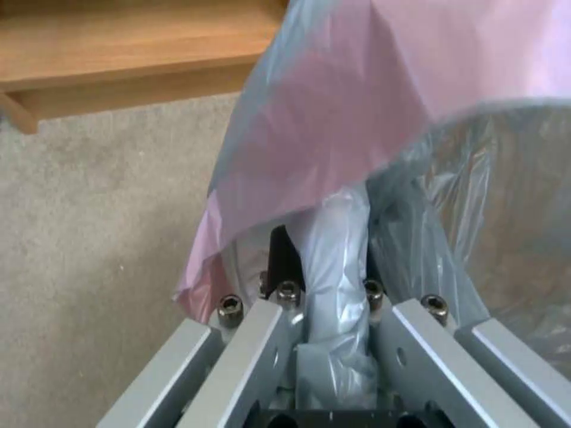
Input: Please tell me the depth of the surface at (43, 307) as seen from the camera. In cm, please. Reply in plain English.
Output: 32.3 centimeters.
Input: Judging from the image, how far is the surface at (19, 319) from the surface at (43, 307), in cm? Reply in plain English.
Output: 2.3 centimeters or so.
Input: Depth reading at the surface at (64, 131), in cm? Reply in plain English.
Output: Close to 38.6 centimeters.
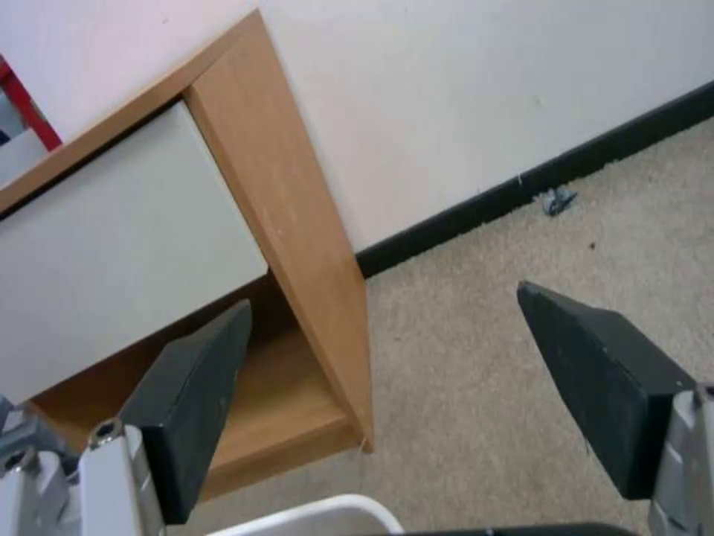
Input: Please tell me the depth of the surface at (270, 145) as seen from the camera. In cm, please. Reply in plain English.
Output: 46.5 centimeters.
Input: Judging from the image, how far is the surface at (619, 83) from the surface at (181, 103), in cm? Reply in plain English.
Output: 75.5 centimeters or so.
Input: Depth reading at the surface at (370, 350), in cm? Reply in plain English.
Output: Close to 69.1 centimeters.
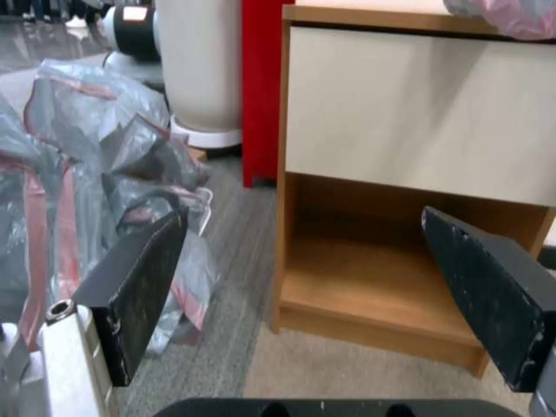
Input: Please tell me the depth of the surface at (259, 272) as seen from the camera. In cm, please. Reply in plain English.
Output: 68.6 centimeters.
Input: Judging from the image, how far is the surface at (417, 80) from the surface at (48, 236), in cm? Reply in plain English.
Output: 54.8 centimeters or so.
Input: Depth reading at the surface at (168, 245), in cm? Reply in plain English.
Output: Close to 10.4 centimeters.
